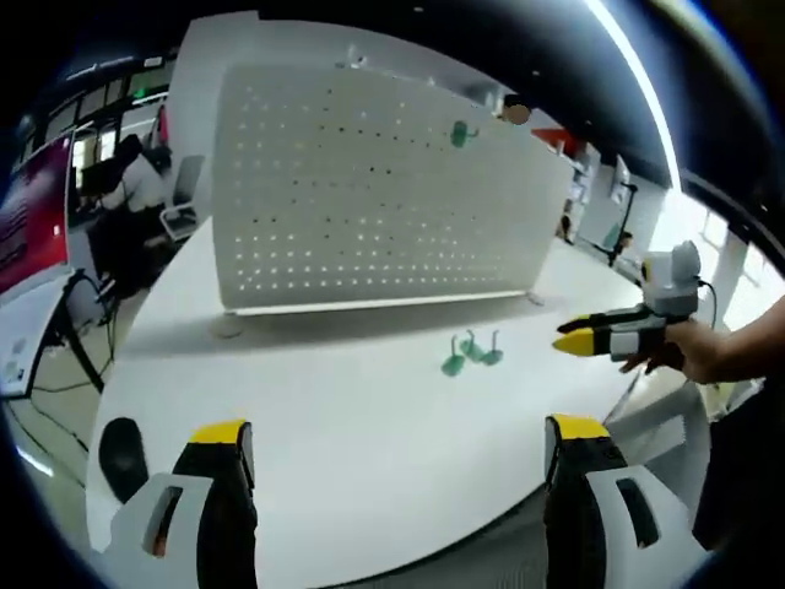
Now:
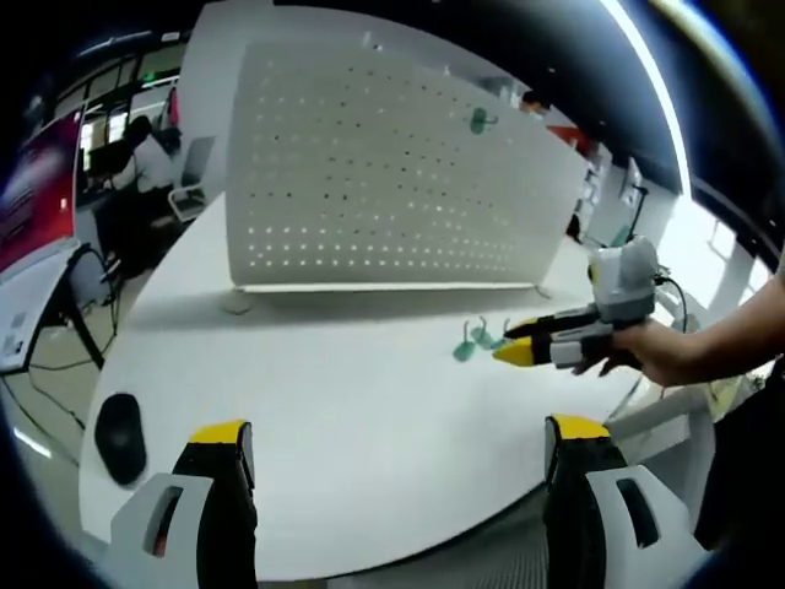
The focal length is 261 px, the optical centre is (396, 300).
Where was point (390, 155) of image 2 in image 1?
[372, 173]
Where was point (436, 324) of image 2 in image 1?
[425, 339]
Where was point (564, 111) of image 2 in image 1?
[551, 113]
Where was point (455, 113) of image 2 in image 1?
[436, 127]
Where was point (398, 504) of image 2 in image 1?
[392, 519]
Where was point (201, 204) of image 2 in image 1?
[193, 222]
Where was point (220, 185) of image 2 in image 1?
[208, 208]
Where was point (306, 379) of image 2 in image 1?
[298, 401]
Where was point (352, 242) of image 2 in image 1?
[339, 262]
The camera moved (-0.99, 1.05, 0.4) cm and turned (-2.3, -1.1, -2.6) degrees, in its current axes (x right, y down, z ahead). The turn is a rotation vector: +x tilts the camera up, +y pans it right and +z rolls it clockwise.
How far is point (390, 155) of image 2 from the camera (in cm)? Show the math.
Match in image 1: (372, 173)
Lens distortion: too large to triangulate
Depth by eye ~ 32.0 cm
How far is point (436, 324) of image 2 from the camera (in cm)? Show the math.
Match in image 1: (425, 339)
Lens distortion: small
Without the rotation = (425, 339) rotated by (2.3, 1.1, 2.6) degrees = (428, 330)
Shift in x = 428 - 436 = -8 px, too small to triangulate
Depth by eye ~ 40.3 cm
